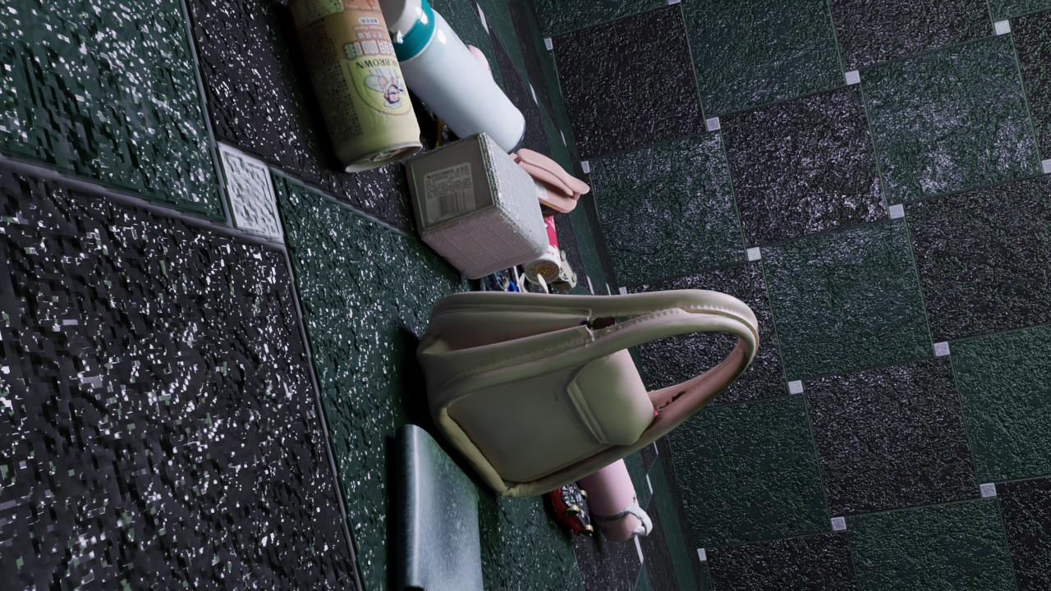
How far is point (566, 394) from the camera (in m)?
0.508
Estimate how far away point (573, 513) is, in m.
0.795
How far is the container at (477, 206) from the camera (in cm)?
66.8
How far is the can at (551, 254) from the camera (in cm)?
106.2
